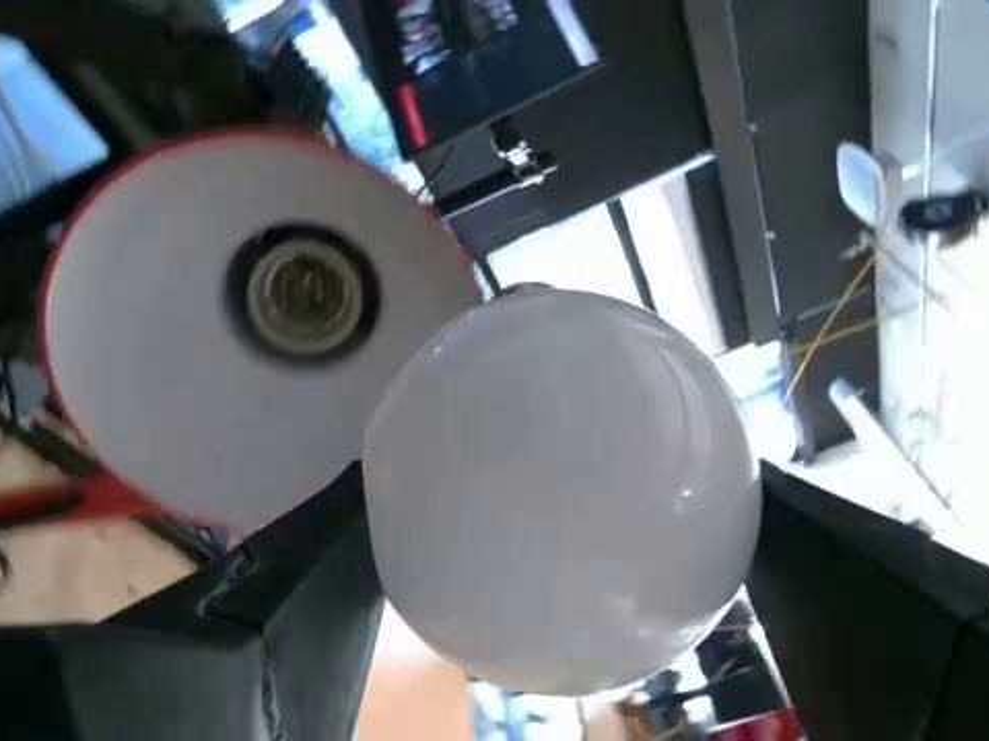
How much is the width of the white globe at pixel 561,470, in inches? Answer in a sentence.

The white globe at pixel 561,470 has a width of 2.0 inches.

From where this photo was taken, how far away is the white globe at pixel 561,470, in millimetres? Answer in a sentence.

Seen from the camera, the white globe at pixel 561,470 lies at a depth of 83 millimetres.

